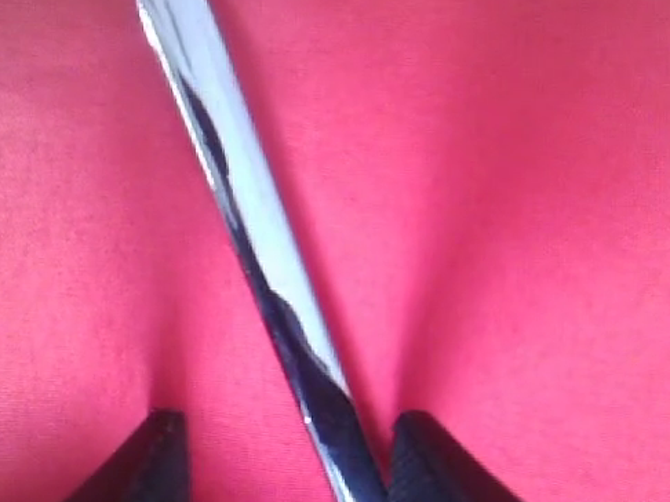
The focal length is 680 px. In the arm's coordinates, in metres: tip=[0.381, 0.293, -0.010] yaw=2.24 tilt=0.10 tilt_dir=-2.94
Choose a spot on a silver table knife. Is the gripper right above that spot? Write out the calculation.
Silver table knife: at (248, 244)
Where the gripper would land: (294, 455)
Offset right in the image ≈ -0.008 m
Offset up in the image ≈ 0.038 m
Image right, in the arm's axes = (cos(yaw), sin(yaw)) = (cos(2.24), sin(2.24)) = (-0.620, 0.784)
Image up, in the arm's axes = (-sin(yaw), cos(yaw)) = (-0.784, -0.620)
Move = offset right × image right + offset up × image up = -0.008 × (-0.620, 0.784) + 0.038 × (-0.784, -0.620) = (-0.025, -0.030) m
New position = tip + move = (0.381, 0.293) + (-0.025, -0.030) = (0.356, 0.263) m
Length of the move = √((-0.025)² + (-0.030)²) = 0.039 m
Lined up (within 0.02 m)? 0.039 ≥ 0.02, so no
